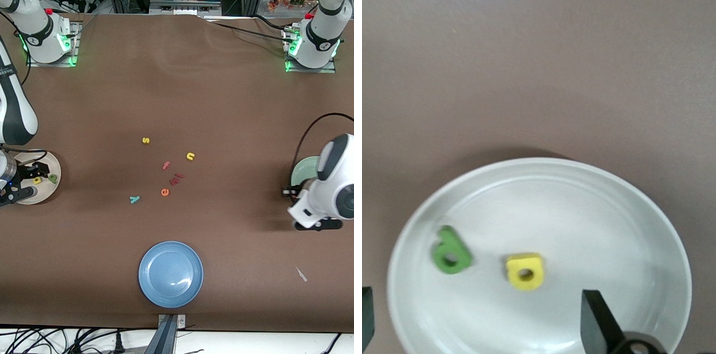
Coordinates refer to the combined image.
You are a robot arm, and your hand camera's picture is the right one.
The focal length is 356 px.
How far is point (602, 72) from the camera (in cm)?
21.8
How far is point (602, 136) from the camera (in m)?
0.228
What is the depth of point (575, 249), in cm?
24.3
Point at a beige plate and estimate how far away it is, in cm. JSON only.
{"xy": [611, 214], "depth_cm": 23.1}
